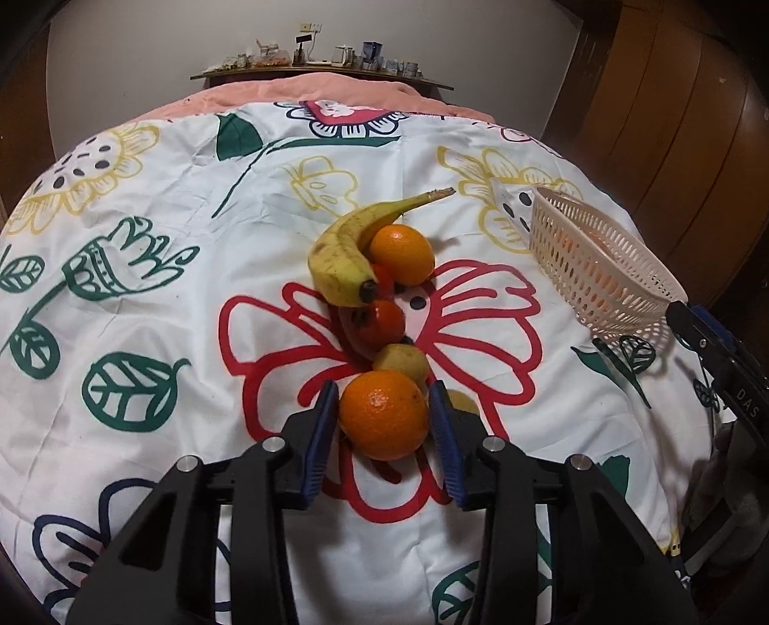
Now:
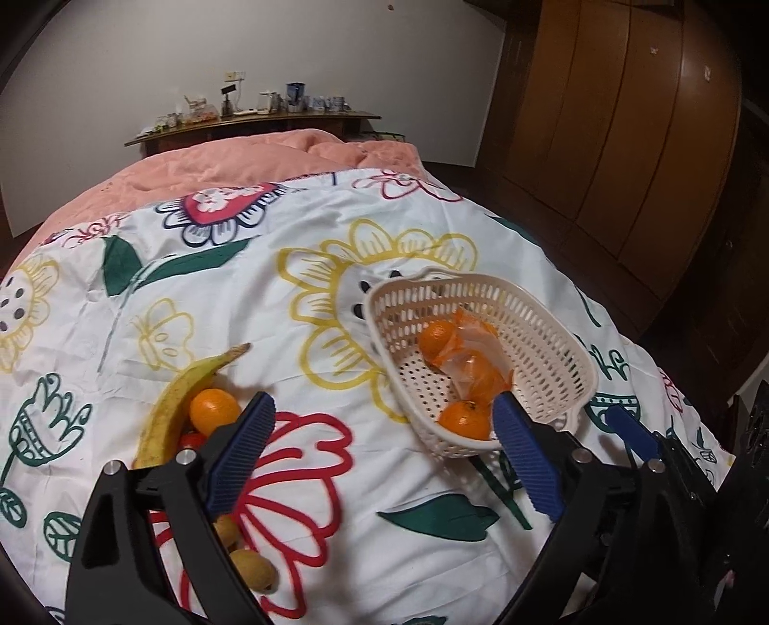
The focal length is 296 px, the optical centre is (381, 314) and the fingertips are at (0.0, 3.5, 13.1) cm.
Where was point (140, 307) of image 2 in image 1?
[285, 161]
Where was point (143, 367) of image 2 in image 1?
[297, 203]
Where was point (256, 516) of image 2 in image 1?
[447, 355]
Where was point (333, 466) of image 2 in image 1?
[524, 308]
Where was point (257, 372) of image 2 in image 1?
[435, 227]
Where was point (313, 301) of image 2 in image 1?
[476, 188]
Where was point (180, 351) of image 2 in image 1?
[341, 200]
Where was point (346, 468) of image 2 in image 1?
[535, 310]
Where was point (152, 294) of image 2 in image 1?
[298, 154]
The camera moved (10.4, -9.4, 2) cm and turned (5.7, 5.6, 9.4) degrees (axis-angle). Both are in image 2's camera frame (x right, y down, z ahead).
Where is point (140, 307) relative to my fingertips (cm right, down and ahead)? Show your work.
Match in image 1: (285, 161)
Lens distortion: too large to triangulate
Depth: about 21.8 cm
Right of the camera: about -23.6 cm
Down from the camera: about -0.7 cm
From the fingertips = (right, down, depth) - fingertips = (-23.6, -0.7, 21.8) - (0.0, 3.5, 13.1) = (-23.6, -4.2, 8.7) cm
Would closing now pinch that exact spot? no
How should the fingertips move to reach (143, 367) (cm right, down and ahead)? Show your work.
Match in image 1: (297, 203)
Lens distortion: too large to triangulate
Depth: about 18.5 cm
Right of the camera: about -19.9 cm
Down from the camera: about 4.4 cm
From the fingertips = (right, down, depth) - fingertips = (-19.9, 4.4, 18.5) - (0.0, 3.5, 13.1) = (-19.9, 0.9, 5.4) cm
Would closing now pinch that exact spot? no
